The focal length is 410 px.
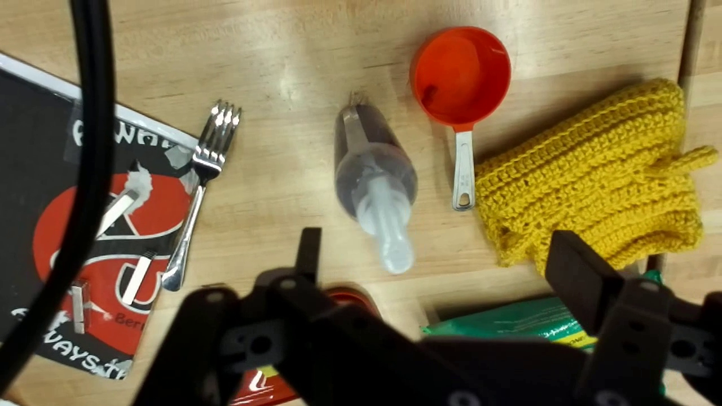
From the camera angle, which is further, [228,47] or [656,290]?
[228,47]

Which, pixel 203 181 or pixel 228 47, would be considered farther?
pixel 203 181

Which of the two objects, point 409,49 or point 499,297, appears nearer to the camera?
point 409,49

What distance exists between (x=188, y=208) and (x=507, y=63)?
0.302 metres

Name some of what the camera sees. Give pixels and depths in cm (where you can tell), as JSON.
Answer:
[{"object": "bottle", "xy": [374, 152]}, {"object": "fork", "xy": [206, 169], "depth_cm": 36.5}, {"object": "yellow knitted cloth", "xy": [598, 180], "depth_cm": 33.6}, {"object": "red measuring cup", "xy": [459, 73], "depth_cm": 34.1}]

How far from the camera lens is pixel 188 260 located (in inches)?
16.32

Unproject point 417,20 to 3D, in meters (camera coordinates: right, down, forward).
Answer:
(0.044, -0.146, 0.328)

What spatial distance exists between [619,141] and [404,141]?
0.168 m

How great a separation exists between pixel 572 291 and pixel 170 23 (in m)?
0.337

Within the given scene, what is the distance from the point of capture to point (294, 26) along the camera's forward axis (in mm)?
328

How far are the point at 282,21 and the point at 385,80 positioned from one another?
94mm

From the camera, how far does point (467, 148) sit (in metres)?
0.335

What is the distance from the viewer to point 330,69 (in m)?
0.342

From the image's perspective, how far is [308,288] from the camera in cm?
11.2

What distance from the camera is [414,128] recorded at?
363 millimetres

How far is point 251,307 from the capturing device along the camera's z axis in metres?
0.112

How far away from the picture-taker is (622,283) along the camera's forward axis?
0.125 m

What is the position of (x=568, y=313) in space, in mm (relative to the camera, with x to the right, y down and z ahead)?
(203, 108, 408)
